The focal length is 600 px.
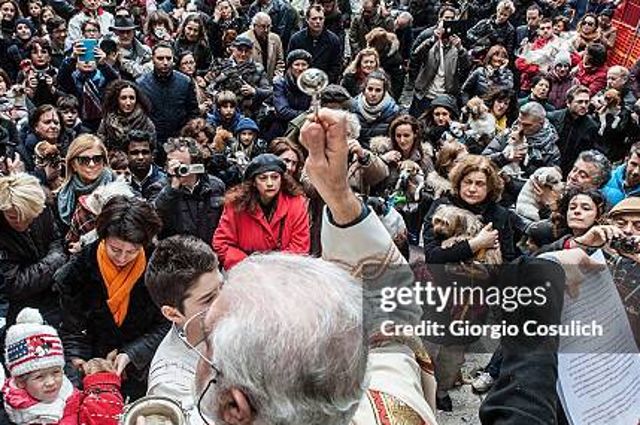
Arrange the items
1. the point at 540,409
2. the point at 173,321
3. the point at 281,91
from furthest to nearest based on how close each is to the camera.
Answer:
the point at 281,91, the point at 173,321, the point at 540,409

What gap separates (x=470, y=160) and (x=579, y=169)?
144 cm

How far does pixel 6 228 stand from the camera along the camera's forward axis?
124 inches

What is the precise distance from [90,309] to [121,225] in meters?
0.47

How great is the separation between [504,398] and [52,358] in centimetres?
161

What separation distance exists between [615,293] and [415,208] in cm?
265

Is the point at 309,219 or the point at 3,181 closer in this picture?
the point at 3,181

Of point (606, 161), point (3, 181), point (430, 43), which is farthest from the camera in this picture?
point (430, 43)

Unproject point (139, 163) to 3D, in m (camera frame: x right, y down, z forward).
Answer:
(-1.32, -0.36, 4.32)

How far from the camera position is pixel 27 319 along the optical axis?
238 centimetres

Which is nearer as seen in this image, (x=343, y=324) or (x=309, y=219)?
(x=343, y=324)

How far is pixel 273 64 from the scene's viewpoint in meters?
7.47

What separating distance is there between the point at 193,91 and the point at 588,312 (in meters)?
4.75

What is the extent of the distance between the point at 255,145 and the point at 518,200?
7.30ft

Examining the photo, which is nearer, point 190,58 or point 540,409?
point 540,409

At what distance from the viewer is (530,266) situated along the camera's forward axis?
1718 mm

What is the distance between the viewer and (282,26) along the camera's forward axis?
336 inches

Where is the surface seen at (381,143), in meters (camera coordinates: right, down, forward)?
(0.49, -0.55, 4.88)

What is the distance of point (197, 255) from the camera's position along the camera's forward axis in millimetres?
2417

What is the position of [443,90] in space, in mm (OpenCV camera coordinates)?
(1489, -1482, 7366)

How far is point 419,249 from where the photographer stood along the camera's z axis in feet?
13.1

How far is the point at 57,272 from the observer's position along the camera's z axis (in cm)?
294

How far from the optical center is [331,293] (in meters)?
1.10
